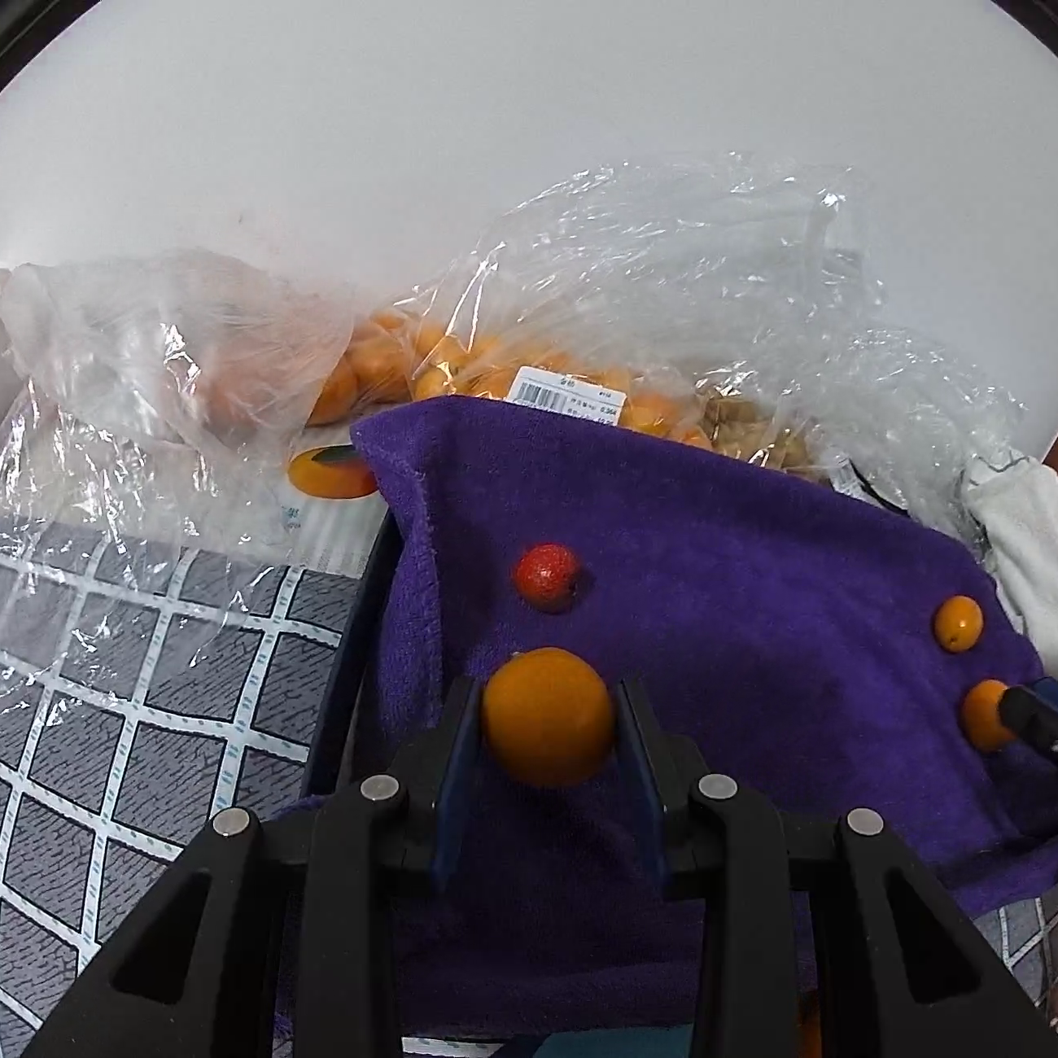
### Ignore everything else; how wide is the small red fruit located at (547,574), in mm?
21 millimetres

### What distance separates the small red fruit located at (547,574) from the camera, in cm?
16.2 centimetres

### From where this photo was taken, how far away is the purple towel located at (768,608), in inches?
8.0 inches

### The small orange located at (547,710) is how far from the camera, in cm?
10.4 centimetres

